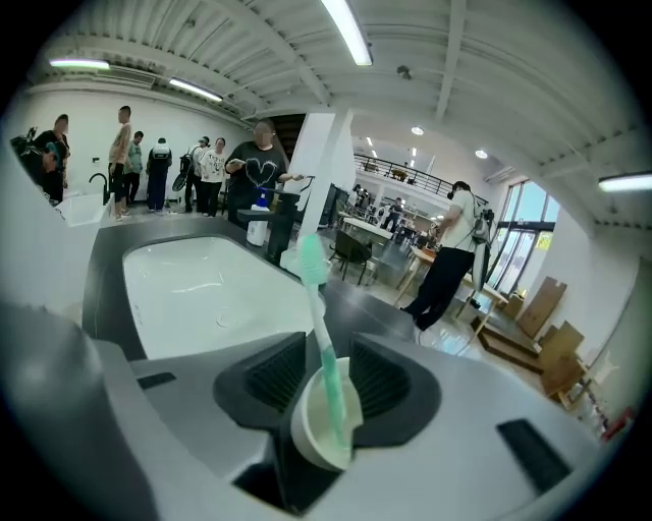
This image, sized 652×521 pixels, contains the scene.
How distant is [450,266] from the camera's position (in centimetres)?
104.3

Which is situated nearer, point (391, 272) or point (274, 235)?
point (274, 235)

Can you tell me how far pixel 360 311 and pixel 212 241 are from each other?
446 millimetres

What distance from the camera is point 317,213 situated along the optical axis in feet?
8.123

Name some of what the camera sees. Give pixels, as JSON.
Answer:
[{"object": "pale green plastic toothbrush", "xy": [313, 293]}, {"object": "small white round cup", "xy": [318, 431]}]

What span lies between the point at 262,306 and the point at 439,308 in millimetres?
1574

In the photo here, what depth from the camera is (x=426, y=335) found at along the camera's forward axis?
1.333 meters

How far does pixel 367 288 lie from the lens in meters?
1.930

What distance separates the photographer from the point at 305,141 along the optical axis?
2413mm

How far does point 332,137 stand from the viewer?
2014 millimetres

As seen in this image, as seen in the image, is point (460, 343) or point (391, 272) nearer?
point (460, 343)

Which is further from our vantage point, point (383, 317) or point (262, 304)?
point (383, 317)

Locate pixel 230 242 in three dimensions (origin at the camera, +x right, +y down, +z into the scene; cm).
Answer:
(-28.6, -4.5, 40.9)

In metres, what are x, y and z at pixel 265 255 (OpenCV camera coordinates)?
(-0.168, -0.006, 0.398)

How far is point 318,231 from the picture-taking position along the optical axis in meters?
2.805

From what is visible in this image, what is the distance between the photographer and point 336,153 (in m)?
2.160

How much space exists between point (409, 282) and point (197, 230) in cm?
183.4

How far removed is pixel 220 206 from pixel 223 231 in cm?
358.0
